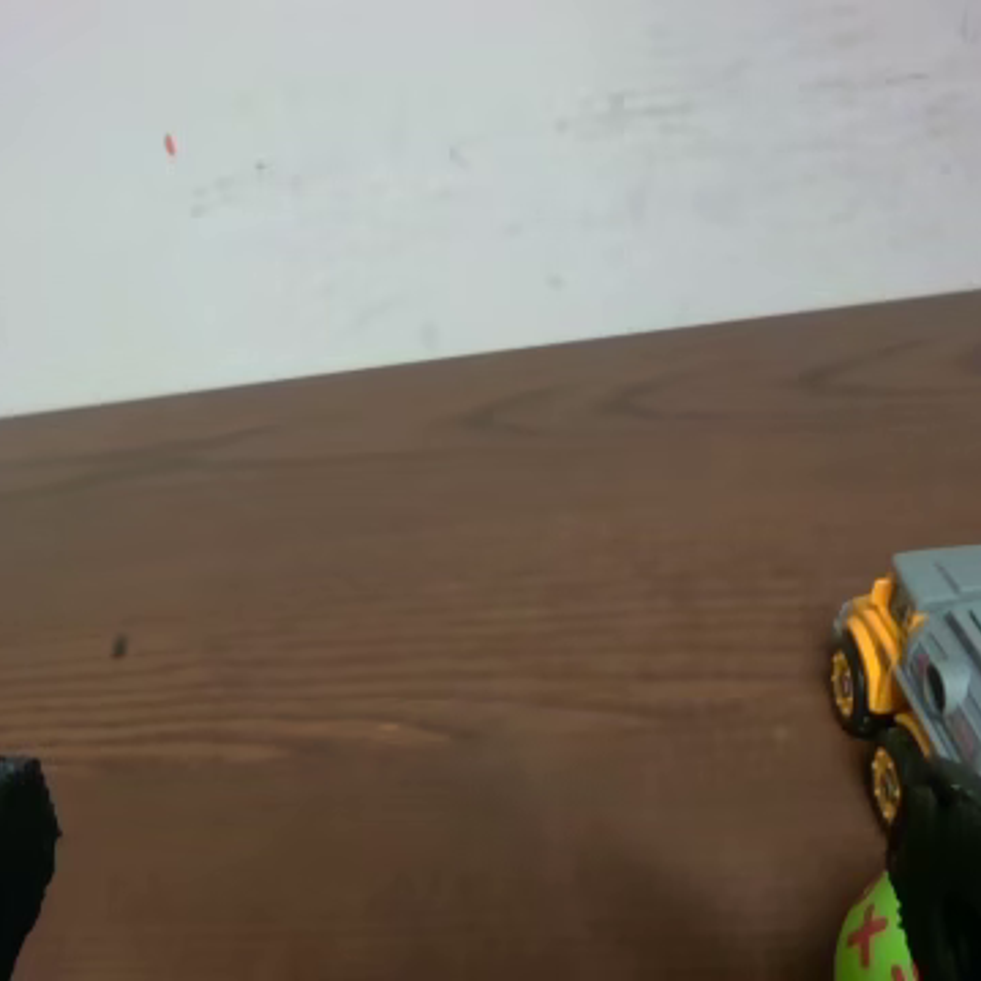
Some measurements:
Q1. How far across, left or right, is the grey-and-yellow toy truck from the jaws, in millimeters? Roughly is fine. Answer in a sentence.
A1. To be in line with the grey-and-yellow toy truck, the fingertips should slide 135 mm right.

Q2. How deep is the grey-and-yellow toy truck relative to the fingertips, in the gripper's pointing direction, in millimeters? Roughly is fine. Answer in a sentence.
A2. Measured along the approach axis, the fingertips are short of the grey-and-yellow toy truck by 112 mm.

